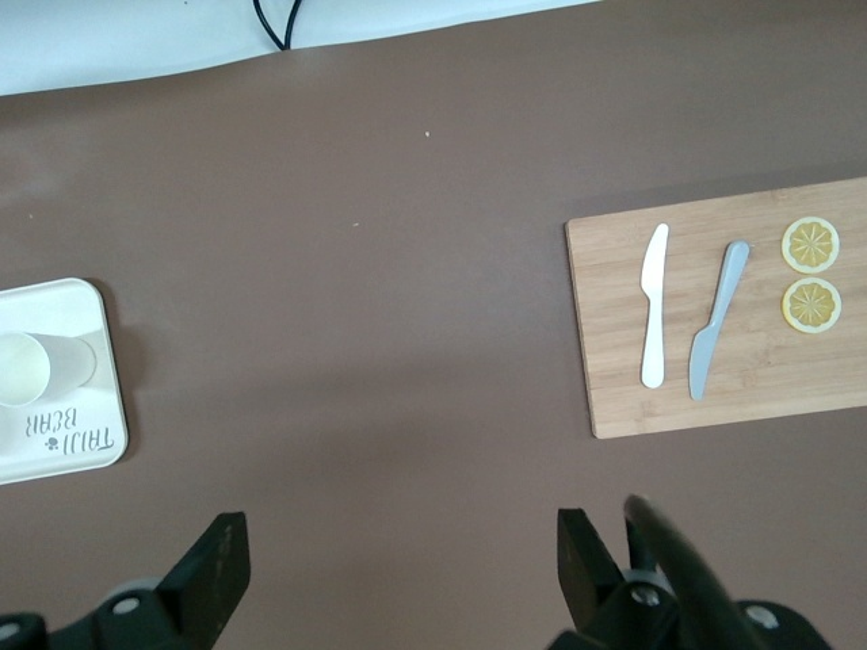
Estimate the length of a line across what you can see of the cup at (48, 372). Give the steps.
Real size ≈ 6.4 cm
Opposite edges: (48, 336), (48, 397)
Size in pixels = 397 - 336 = 61 px
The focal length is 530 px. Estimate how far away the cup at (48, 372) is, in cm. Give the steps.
Distance = focal length × real size / size in pixels = 530 × 6.4 / 61 = 55.6 cm
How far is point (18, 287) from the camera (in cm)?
60.9
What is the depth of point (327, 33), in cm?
58.4
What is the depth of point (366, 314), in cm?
58.6
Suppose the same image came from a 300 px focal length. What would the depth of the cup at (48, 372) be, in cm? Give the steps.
Distance = focal length × real size / size in pixels = 300 × 6.4 / 61 = 31.5 cm
